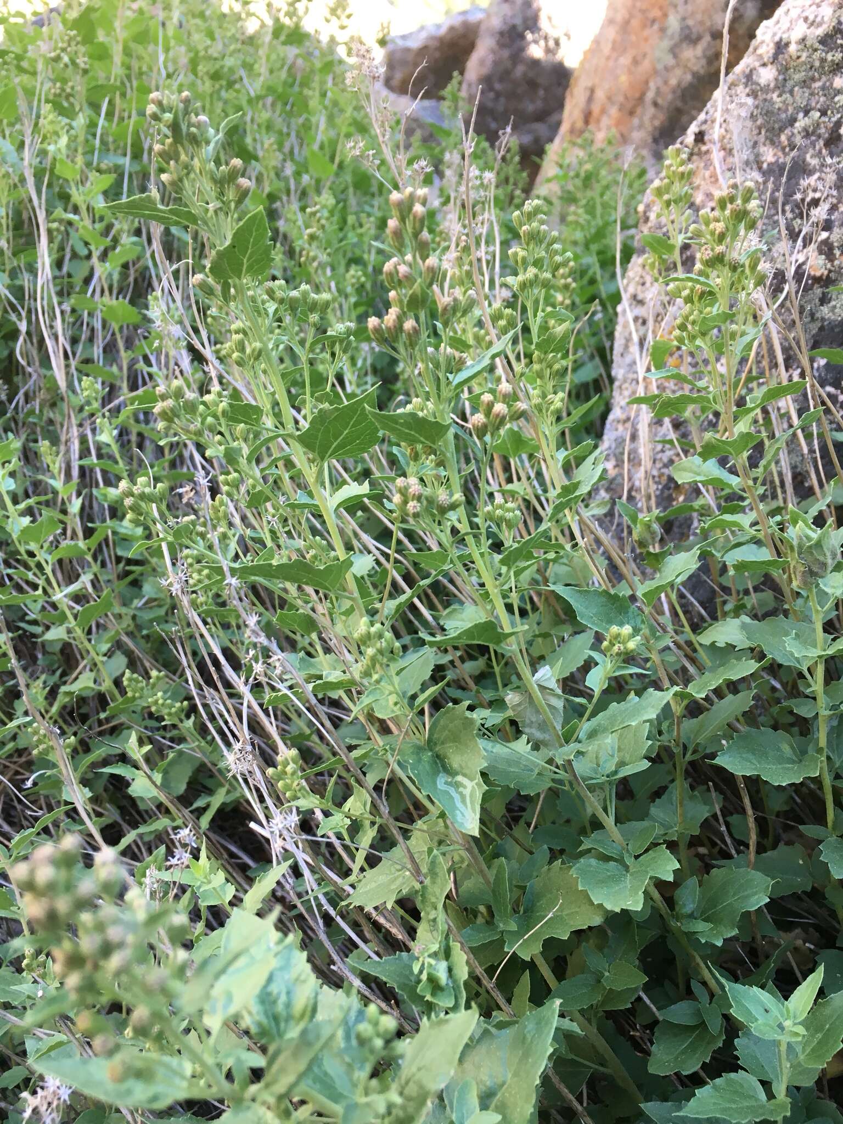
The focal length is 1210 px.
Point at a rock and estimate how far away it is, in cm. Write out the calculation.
Position in the image: (431, 54)
Edges: (385, 84), (484, 15)
Apparent span = √((484 − 385)² + (84 − 15)²) = 121 px
Physical span ≈ 25.4 cm
Depth = focal length × physical span ÷ apparent span = 1210 × 25.4 ÷ 121 = 254.0 cm
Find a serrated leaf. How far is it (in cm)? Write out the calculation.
Position in the image: (126, 1091)
Edges: (29, 1062), (198, 1087)
Apparent span = √((198 − 29)² + (1087 − 1062)²) = 171 px
Physical span ≈ 4.4 cm
Depth = focal length × physical span ÷ apparent span = 1210 × 4.4 ÷ 171 = 31.1 cm
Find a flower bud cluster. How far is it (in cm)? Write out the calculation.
Position in the image: (94, 921)
Edges: (31, 855), (166, 990)
Apparent span = √((166 − 31)² + (990 − 855)²) = 191 px
Physical span ≈ 4.8 cm
Depth = focal length × physical span ÷ apparent span = 1210 × 4.8 ÷ 191 = 30.4 cm
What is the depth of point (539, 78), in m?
2.171
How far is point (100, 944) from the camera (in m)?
0.297
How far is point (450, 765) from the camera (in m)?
0.503
